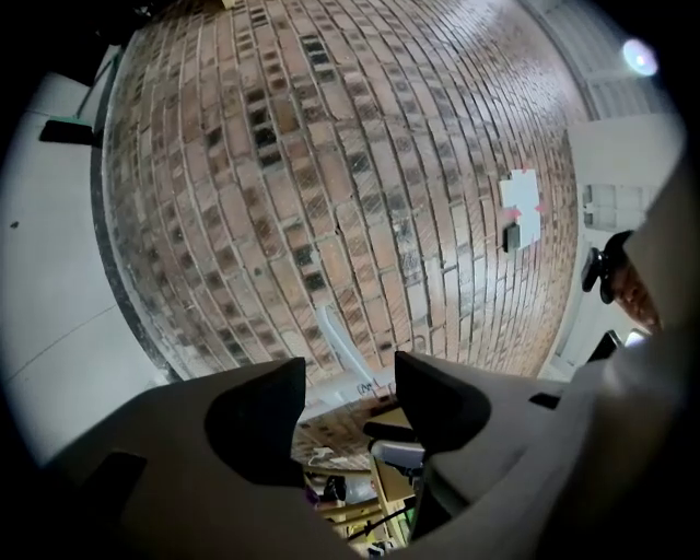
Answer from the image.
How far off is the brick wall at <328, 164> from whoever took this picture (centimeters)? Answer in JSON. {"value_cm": 31.3}
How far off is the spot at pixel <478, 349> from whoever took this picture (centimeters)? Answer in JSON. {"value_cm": 56.6}
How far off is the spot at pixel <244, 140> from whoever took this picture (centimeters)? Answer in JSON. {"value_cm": 26.5}
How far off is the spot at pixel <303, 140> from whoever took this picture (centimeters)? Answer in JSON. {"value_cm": 28.9}
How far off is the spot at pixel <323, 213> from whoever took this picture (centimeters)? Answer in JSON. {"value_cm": 34.1}
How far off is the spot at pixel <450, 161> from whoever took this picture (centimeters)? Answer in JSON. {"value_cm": 34.4}
